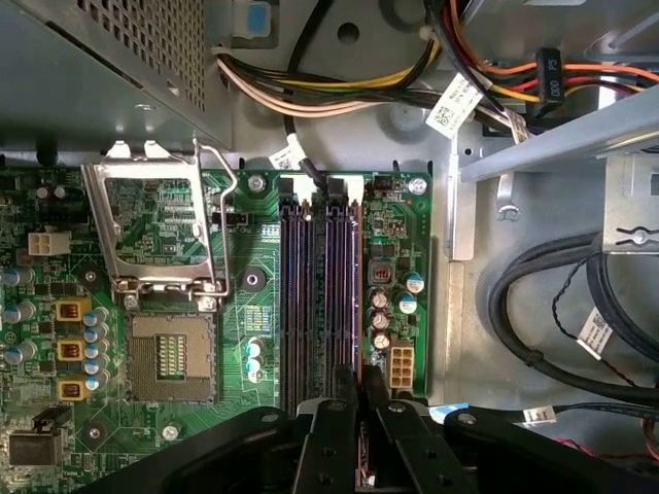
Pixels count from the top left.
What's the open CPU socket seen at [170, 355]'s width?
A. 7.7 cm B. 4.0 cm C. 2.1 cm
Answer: B
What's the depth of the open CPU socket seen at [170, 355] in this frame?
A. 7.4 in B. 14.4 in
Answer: A
